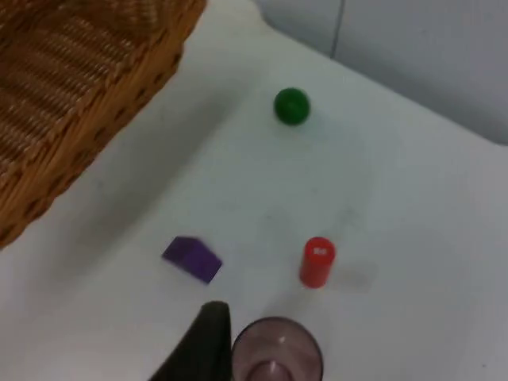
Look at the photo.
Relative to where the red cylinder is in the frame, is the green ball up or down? Up.
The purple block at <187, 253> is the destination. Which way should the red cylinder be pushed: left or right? Left.
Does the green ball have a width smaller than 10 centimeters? Yep.
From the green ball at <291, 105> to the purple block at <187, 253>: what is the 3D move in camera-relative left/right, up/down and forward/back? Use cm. Left 10.9 centimeters, then down 16.6 centimeters, then back 10.2 centimeters.
